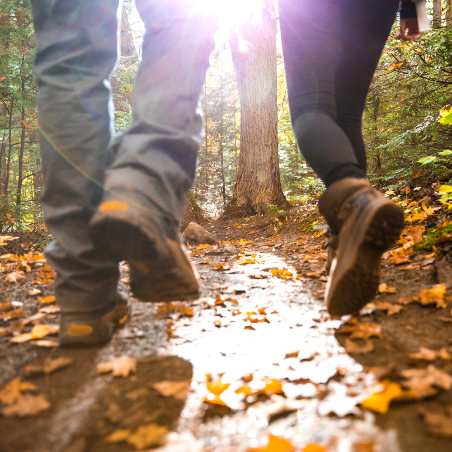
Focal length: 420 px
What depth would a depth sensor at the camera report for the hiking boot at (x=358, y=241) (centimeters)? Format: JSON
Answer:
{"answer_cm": 84.3}
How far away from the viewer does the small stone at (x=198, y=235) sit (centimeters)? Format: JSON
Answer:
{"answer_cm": 233.3}
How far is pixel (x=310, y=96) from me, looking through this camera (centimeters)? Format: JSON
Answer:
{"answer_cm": 98.0}
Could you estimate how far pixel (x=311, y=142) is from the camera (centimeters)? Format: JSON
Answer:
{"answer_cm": 94.9}
